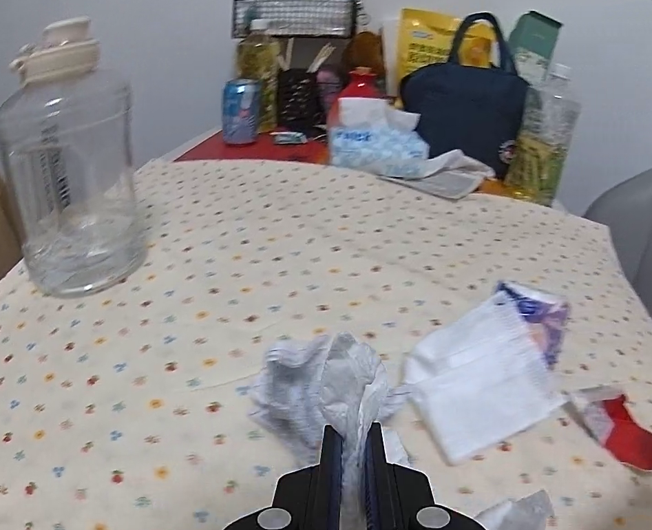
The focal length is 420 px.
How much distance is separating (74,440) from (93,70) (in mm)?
267

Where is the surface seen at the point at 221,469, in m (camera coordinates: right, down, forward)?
(-0.057, 0.105, 0.199)

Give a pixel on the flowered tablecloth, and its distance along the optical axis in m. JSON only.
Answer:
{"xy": [87, 413], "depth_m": 0.220}

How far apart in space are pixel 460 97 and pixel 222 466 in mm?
642

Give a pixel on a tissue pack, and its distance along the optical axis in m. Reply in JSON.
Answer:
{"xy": [375, 144], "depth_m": 0.584}

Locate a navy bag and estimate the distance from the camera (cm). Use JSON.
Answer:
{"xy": [468, 110], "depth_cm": 64.0}

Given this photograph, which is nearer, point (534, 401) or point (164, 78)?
point (534, 401)

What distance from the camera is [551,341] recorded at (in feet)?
0.83

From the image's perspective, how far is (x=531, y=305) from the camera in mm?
270

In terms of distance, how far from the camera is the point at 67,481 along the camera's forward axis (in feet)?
0.58

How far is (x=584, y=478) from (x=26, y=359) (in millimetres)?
392

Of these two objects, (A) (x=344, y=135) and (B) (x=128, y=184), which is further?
(A) (x=344, y=135)

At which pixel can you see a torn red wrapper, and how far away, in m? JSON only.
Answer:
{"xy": [637, 437], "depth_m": 0.221}

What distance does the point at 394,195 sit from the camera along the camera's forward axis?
0.54m

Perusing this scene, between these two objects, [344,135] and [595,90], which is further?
[595,90]

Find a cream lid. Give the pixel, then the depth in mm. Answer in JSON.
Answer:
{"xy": [59, 62], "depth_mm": 245}

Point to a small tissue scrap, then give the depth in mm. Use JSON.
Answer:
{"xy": [516, 509], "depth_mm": 139}

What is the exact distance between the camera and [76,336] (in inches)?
10.96

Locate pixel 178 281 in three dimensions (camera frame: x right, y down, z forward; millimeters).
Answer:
(-124, 11, 343)

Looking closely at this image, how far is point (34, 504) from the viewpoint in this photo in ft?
0.52

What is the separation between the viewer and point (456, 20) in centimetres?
70.9

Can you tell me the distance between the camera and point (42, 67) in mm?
239

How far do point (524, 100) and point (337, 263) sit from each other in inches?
18.73
